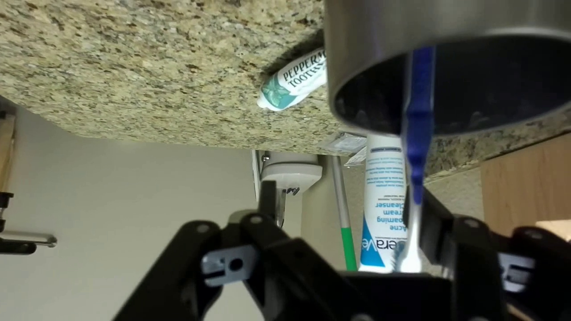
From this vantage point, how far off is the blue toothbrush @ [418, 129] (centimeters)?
Roughly 13.3 centimeters.
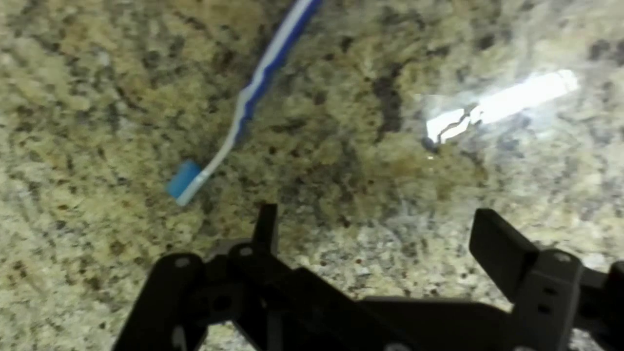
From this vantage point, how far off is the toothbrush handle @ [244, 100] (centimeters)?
Roughly 18.1 centimeters.
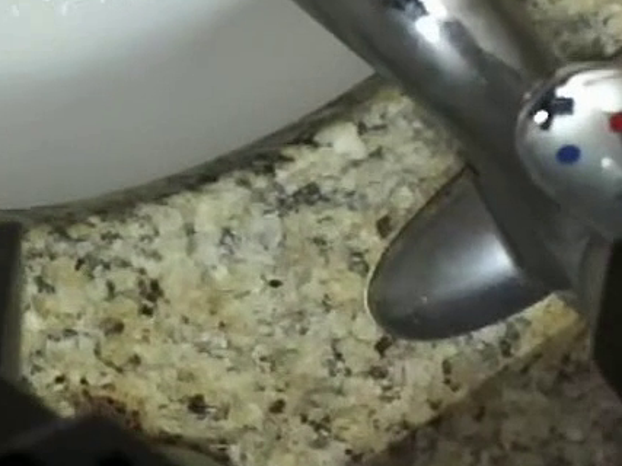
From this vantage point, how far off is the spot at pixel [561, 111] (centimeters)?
Roughly 25.4 centimeters.
